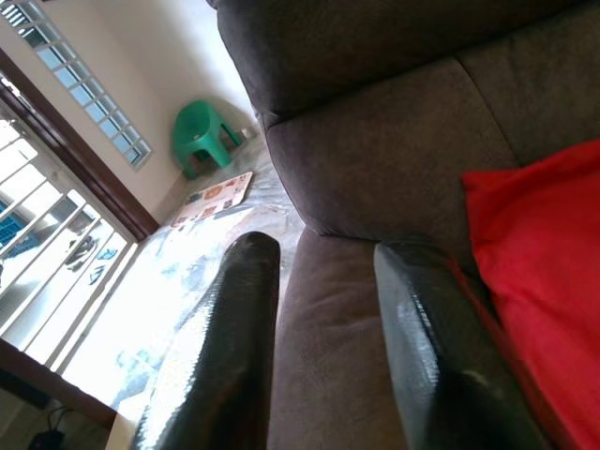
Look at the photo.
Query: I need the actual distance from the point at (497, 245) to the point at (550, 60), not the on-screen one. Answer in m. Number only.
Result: 0.208
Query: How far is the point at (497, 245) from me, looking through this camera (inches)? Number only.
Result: 16.4
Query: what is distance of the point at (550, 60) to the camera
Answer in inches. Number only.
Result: 16.2
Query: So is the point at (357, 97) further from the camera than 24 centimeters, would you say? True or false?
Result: true
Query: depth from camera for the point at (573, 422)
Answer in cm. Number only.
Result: 28.4
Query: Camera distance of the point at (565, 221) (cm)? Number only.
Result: 38.4
